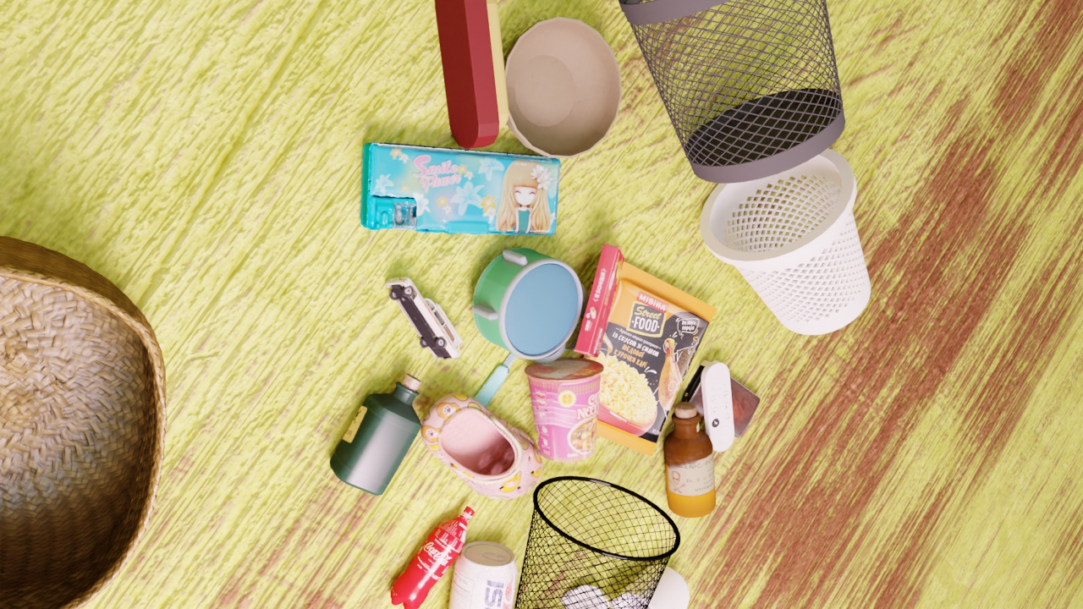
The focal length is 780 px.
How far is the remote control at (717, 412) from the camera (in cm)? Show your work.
Edge pixels: (713, 361), (720, 452)
Actual size across the line of sight ≈ 12.8 cm
Size in pixels = √((720 - 713)² + (452 - 361)²) = 91 px
Distance = focal length × actual size / size in pixels = 780 × 12.8 / 91 = 109.7 cm
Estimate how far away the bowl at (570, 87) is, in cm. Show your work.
Edge pixels: (563, 17), (563, 158)
Actual size across the line of sight ≈ 16.0 cm
Size in pixels = 158 - 17 = 141 px
Distance = focal length × actual size / size in pixels = 780 × 16.0 / 141 = 88.5 cm
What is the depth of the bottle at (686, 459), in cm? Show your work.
Edge pixels: (685, 401), (691, 517)
Actual size across the line of sight ≈ 16.1 cm
Size in pixels = √((691 - 685)² + (517 - 401)²) = 116 px
Distance = focal length × actual size / size in pixels = 780 × 16.1 / 116 = 108.3 cm
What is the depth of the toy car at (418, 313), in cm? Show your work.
Edge pixels: (400, 278), (451, 358)
Actual size across the line of sight ≈ 10.8 cm
Size in pixels = √((451 - 400)² + (358 - 278)²) = 95 px
Distance = focal length × actual size / size in pixels = 780 × 10.8 / 95 = 88.7 cm
